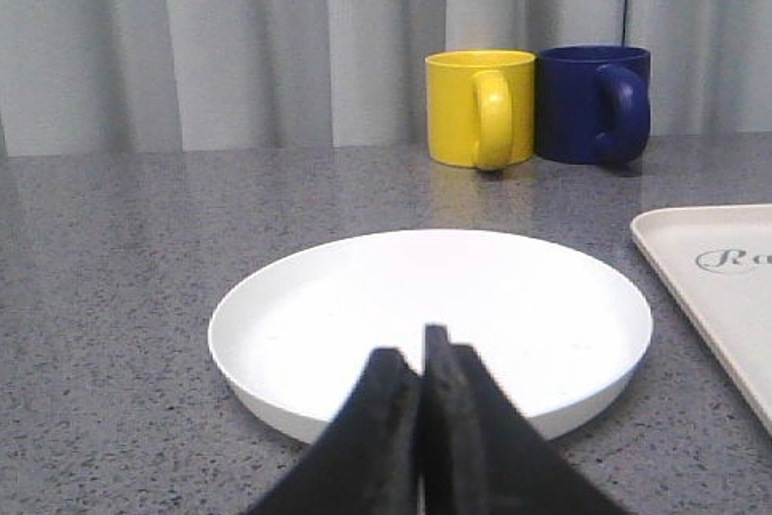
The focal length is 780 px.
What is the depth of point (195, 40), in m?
0.682
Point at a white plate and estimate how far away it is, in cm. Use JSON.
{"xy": [433, 311], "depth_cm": 38.0}
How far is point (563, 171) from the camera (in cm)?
59.9
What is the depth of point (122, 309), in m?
0.398
